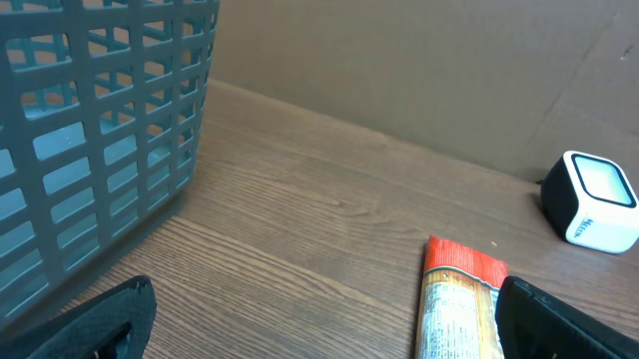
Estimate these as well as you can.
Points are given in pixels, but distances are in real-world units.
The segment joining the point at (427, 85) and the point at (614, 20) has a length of 25.6 cm.
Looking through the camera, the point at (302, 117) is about 60.6 cm away.
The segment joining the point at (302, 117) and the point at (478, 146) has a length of 32.7 cm.
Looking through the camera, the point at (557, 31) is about 47.0 cm away.
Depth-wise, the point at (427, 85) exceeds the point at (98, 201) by 36.0 cm.
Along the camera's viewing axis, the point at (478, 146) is 58.6 cm out.
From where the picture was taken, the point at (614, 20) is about 44.4 cm away.
